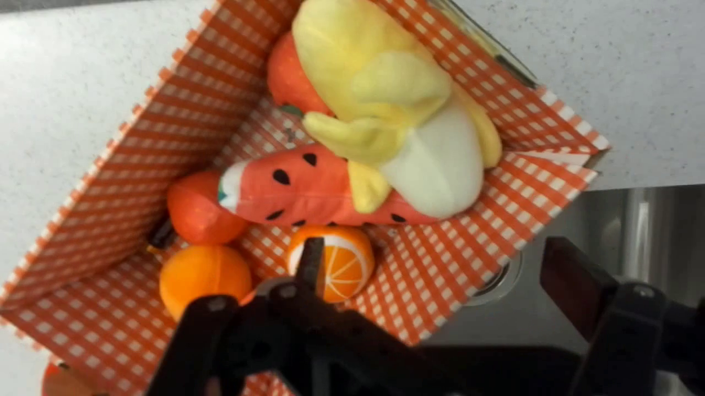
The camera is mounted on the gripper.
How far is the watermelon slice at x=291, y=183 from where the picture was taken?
22.0 cm
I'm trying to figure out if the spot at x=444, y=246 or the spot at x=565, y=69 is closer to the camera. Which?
The spot at x=444, y=246
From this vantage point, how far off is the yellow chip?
I can't answer that: there isn't a yellow chip in the photo.
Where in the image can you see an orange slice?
x=346, y=263
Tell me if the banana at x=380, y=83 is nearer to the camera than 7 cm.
No
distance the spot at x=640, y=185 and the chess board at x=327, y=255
I can't find the chess board in this picture.
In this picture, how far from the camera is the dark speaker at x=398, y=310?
I can't tell, because I don't see any dark speaker.
